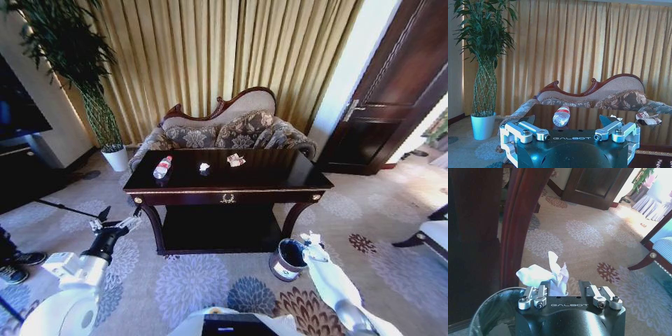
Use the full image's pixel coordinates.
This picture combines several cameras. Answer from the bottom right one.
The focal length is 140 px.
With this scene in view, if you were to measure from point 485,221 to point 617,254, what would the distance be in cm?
117.8

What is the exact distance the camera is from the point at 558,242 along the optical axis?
114.4cm

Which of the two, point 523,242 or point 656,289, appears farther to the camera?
point 656,289

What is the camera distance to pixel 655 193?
107.04 inches

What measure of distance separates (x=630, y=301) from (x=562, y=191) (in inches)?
59.58

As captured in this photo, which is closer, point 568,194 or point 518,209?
point 518,209

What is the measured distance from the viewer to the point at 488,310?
0.397 meters

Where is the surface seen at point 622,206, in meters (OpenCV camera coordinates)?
(1.287, -0.928, 2.739)

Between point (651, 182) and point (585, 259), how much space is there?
117.38 inches

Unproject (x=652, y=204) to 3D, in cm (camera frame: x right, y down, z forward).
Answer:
(194.0, -98.8, 280.1)

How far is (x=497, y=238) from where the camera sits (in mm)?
830

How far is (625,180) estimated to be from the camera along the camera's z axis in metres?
1.911

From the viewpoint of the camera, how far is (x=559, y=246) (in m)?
1.112

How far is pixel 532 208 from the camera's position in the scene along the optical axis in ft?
1.160

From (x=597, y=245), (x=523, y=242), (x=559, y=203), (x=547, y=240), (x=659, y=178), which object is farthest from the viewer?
(x=659, y=178)

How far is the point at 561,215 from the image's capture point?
1.494 metres

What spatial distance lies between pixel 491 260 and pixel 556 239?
57.9 cm

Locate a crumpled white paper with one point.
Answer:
[537, 275]
